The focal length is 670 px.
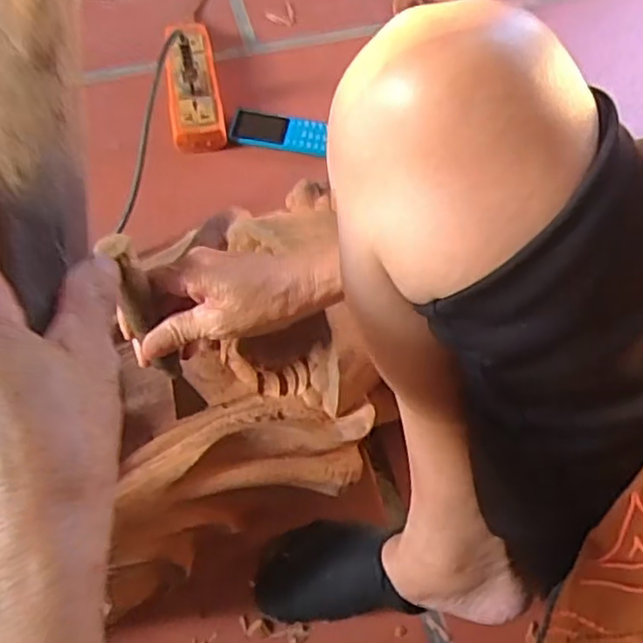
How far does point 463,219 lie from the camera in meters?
0.276

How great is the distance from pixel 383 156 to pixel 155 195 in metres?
0.606

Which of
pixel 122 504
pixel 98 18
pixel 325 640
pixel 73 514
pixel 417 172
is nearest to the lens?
pixel 73 514

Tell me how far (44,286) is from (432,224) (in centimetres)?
15.8

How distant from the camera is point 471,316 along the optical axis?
292 mm

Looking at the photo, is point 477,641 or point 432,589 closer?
point 432,589

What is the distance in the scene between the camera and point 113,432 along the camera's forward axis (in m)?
0.219

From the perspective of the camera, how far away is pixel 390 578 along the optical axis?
52.6 centimetres

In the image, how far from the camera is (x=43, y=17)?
0.290 meters

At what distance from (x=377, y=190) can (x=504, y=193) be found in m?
0.053

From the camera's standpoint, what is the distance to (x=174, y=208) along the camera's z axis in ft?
2.700

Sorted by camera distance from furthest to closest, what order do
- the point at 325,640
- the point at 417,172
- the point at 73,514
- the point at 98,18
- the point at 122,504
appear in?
the point at 98,18 > the point at 325,640 > the point at 122,504 > the point at 417,172 > the point at 73,514

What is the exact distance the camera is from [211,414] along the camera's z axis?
1.715ft

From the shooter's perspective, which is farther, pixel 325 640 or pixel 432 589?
pixel 325 640

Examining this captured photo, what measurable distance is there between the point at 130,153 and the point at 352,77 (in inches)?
25.59

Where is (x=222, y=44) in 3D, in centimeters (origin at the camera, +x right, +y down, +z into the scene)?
(-13.8, -38.5, 93.1)

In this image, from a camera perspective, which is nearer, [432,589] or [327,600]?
[432,589]

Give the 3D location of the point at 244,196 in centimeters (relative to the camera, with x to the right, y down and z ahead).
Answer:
(-9.3, -15.1, 80.7)

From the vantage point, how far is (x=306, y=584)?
583 millimetres

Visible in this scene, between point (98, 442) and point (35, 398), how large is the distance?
24 mm

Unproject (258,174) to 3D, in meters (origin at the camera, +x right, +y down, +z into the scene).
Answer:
(-0.077, -0.179, 0.811)

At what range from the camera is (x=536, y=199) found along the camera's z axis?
275 millimetres

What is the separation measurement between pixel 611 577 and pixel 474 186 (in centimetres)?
19.6
